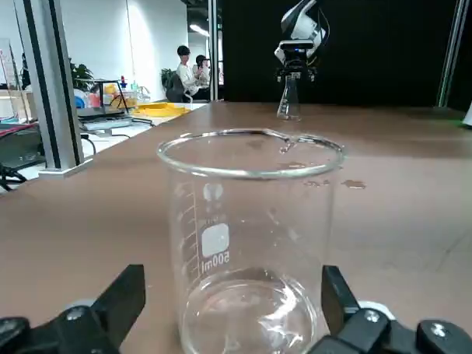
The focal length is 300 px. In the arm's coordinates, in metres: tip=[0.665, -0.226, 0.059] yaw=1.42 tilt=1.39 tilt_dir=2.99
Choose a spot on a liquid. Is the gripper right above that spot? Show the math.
Liquid: pixel (249, 310)
Spot straight below the gripper: (236, 332)
Gap right in the picture: about 0.007 m
Gap up in the picture: about 0.011 m
Picture right, in the arm's axes = (cos(yaw), sin(yaw)) = (cos(1.42), sin(1.42)) = (0.150, 0.989)
Picture up, in the arm's axes = (-sin(yaw), cos(yaw)) = (-0.989, 0.150)
Move = gap right * picture right + gap up * picture up = 0.007 * (0.150, 0.989) + 0.011 * (-0.989, 0.150) = (-0.010, 0.009) m
Target = tip + move = (0.665, -0.226) + (-0.010, 0.009) = (0.655, -0.217) m
Length of the move = sqrt((-0.010)^2 + 0.009^2) = 0.013 m
Lined up (within 0.02 m)? 0.013 < 0.02, so yes
